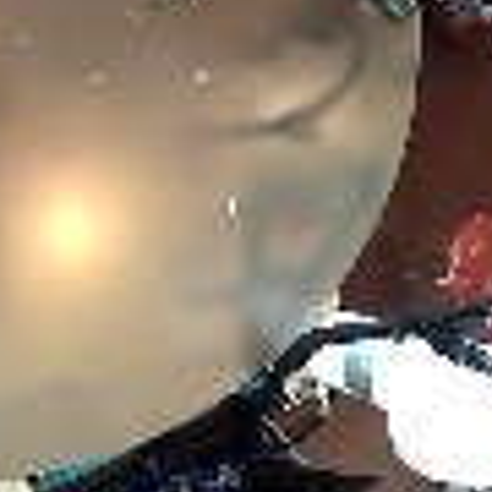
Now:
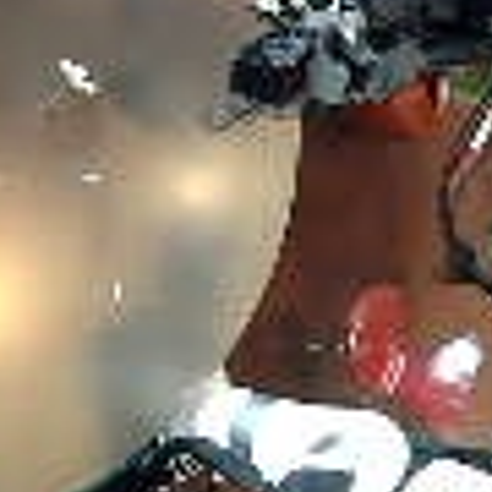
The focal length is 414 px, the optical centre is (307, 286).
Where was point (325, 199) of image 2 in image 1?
[426, 119]
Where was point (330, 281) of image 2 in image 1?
[430, 206]
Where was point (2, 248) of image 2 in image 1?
[95, 159]
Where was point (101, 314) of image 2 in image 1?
[210, 229]
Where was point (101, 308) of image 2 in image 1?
[210, 223]
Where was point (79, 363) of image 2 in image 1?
[185, 284]
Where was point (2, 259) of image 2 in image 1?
[96, 171]
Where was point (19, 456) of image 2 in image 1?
[119, 386]
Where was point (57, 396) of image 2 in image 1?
[161, 320]
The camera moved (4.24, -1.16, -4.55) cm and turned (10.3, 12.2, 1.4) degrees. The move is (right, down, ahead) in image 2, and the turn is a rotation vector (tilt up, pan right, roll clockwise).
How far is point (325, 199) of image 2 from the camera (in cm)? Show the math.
Same point in image 1: (426, 119)
Lens distortion: too large to triangulate
Estimated depth ≈ 199.9 cm
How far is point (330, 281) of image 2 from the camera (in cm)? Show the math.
Same point in image 1: (430, 206)
Lens distortion: small
Without the rotation = (430, 206) rotated by (-10.3, -12.2, -1.4) degrees = (336, 281)
Shift in x = 336 − 330 = 6 px, too small to triangulate
Estimated depth ≈ 207.2 cm
